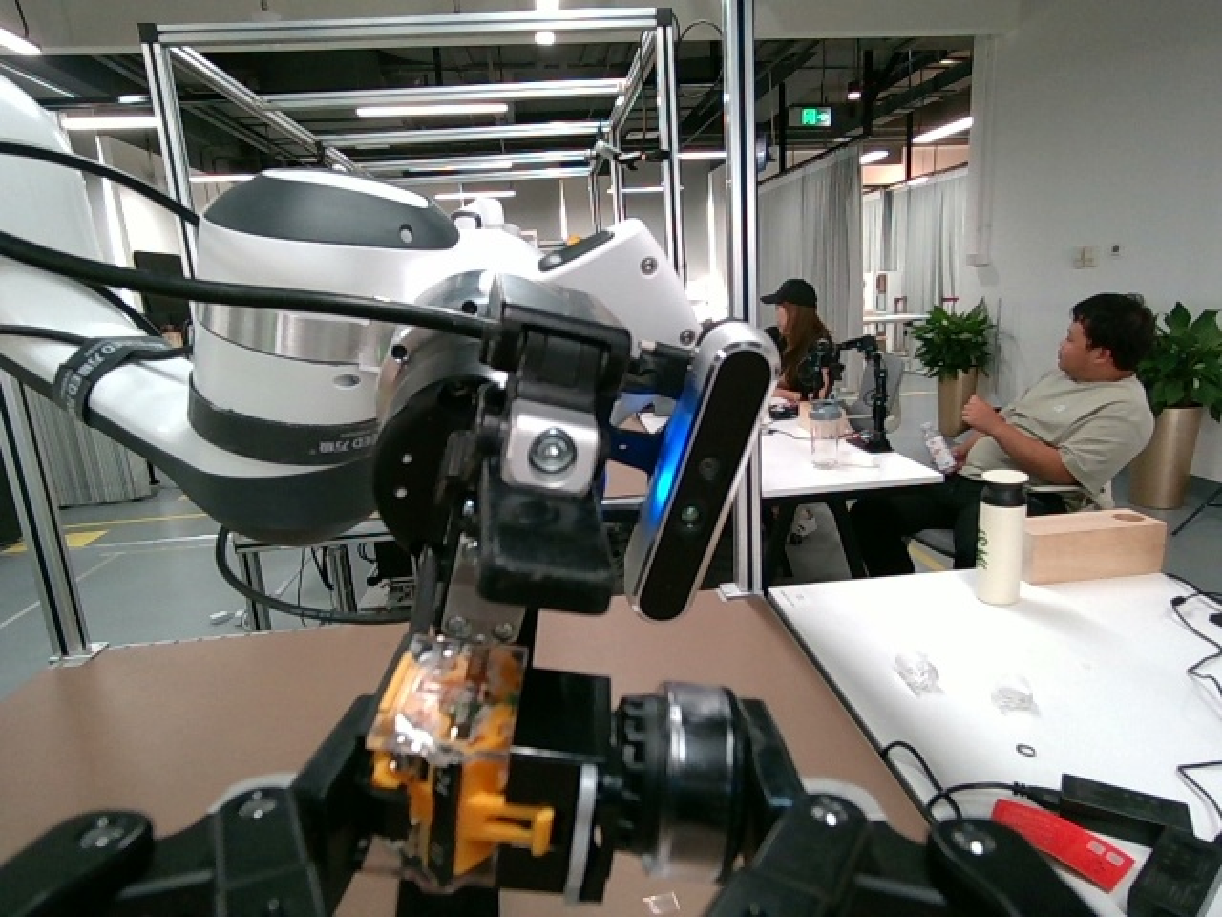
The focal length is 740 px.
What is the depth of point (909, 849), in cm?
10.9
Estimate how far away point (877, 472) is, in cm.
220.9
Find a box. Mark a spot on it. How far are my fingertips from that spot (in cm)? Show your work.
Where the fingertips would meet: pixel (567, 730), depth ≈ 16.4 cm
Box: pixel (1110, 543), depth ≈ 129.3 cm
Ahead = object depth − fingertip depth = 129.3 − 16.4 = 112.9 cm
Right of the fingertips ≈ 88.4 cm
Down from the fingertips ≈ 8.5 cm
Distance = √(ahead² + right² + down²) = √(112.9² + 88.4² + 8.5²) = 143.6 cm
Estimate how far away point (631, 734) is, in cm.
12.9
